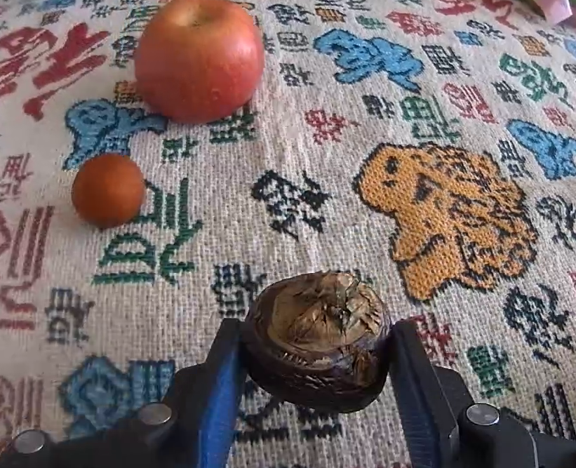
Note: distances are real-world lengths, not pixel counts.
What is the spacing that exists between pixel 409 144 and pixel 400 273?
82 millimetres

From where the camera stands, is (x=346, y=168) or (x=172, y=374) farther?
(x=346, y=168)

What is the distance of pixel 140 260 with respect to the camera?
0.561ft

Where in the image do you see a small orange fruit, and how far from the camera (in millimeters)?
(109, 190), 163 millimeters

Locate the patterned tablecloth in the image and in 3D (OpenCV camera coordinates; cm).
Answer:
[461, 108], at (10.9, -7.9, 24.8)

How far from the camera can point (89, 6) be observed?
30.3cm

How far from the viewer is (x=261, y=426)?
5.37 inches

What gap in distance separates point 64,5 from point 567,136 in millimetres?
415

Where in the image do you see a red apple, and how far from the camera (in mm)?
(200,59), 184 mm

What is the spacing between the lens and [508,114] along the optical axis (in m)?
0.253

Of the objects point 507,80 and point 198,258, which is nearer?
point 198,258

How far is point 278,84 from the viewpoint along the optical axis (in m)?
0.244

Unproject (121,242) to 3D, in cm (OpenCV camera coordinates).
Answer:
(-7.1, 0.4, 17.5)

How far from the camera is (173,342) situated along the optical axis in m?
0.152

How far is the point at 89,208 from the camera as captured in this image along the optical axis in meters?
0.164

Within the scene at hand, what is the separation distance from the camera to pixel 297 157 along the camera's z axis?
0.209 m

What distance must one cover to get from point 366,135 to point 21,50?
10.37 inches

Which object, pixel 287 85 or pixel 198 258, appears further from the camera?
pixel 287 85

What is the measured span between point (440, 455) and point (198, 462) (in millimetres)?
44

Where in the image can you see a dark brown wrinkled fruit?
(314,353)

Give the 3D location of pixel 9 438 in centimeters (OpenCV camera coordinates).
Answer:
(-10.3, 7.5, 12.1)
